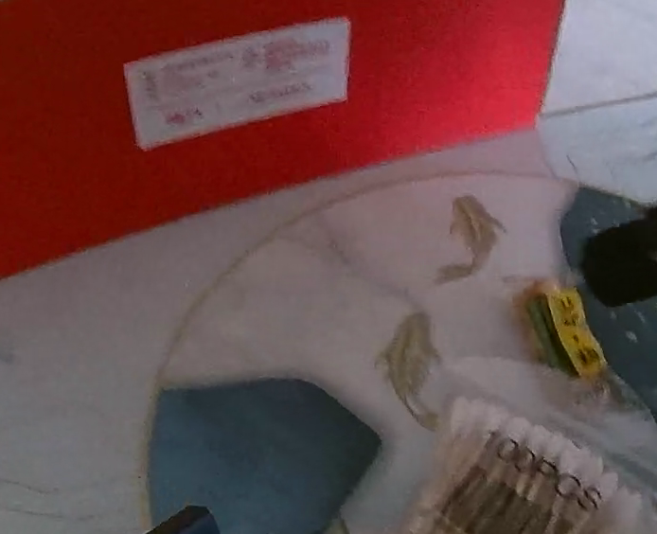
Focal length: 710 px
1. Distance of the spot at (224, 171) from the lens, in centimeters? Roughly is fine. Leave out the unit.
27
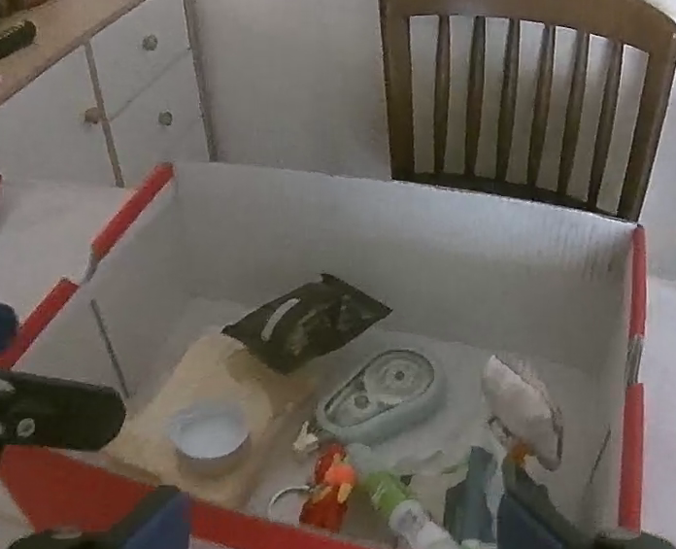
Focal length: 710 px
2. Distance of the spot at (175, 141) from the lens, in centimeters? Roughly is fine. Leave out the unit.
117
